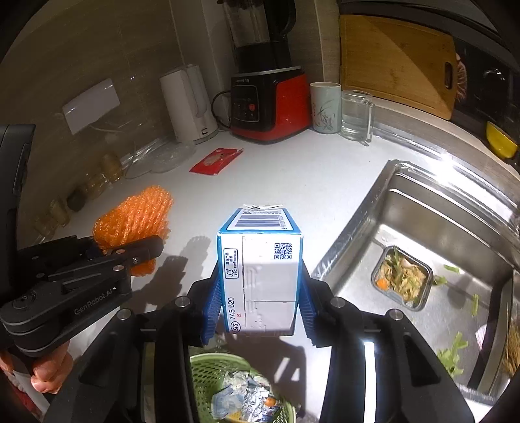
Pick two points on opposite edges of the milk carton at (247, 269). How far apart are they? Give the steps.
Actual span: about 4.0 cm
Edges: (218, 268), (301, 272)
Span in the image = sqrt((301 - 218)^2 + (272 - 268)^2) = 83 px
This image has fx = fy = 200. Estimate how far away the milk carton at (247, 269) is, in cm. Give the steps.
Depth = focal length * actual span / span in the image = 200 * 4.0 / 83 = 9.6 cm
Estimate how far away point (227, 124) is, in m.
0.620
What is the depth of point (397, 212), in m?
0.436
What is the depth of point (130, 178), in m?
0.520
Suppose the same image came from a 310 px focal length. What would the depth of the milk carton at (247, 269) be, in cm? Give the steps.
Depth = focal length * actual span / span in the image = 310 * 4.0 / 83 = 14.9 cm
